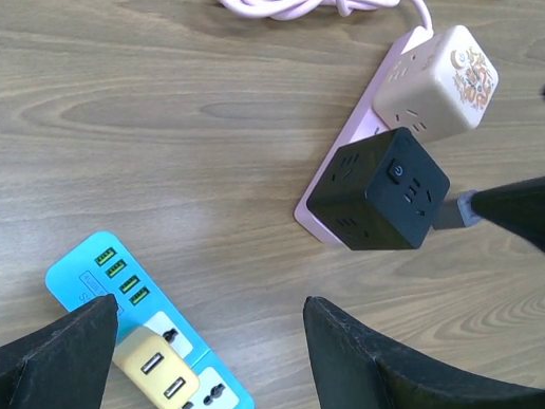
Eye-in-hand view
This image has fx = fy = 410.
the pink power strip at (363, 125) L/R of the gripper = Right.
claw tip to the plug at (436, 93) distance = 22.9 cm.
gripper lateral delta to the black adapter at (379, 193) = Right: 9.8 cm.
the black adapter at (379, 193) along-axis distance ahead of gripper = 10.4 cm.
